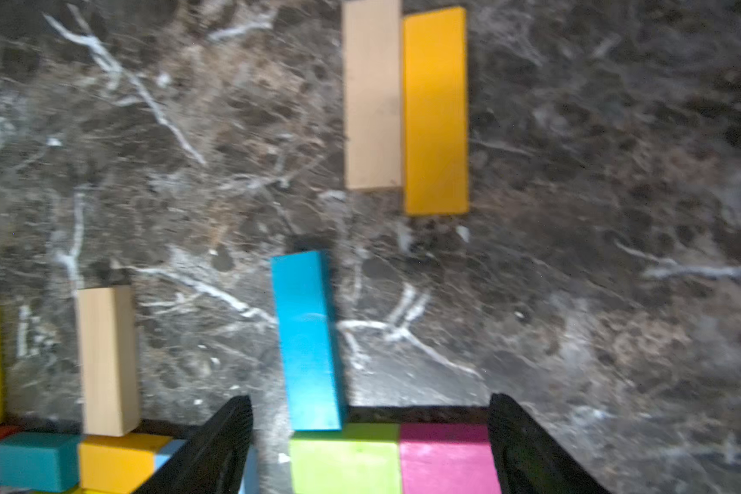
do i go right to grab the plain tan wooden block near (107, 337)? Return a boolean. False
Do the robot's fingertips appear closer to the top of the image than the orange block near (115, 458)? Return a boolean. True.
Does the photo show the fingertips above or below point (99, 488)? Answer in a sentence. The fingertips appear above point (99, 488) in the photo.
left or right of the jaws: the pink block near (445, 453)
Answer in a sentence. From the hand's current position, the pink block near (445, 453) is to the right.
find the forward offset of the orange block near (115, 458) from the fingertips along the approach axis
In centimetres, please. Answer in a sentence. Looking down the gripper's axis, the fingertips are behind the orange block near (115, 458) by 4 centimeters.
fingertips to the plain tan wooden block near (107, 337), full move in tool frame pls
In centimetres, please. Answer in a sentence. It's 17 centimeters to the left, 4 centimeters down and 8 centimeters forward in the gripper's frame.
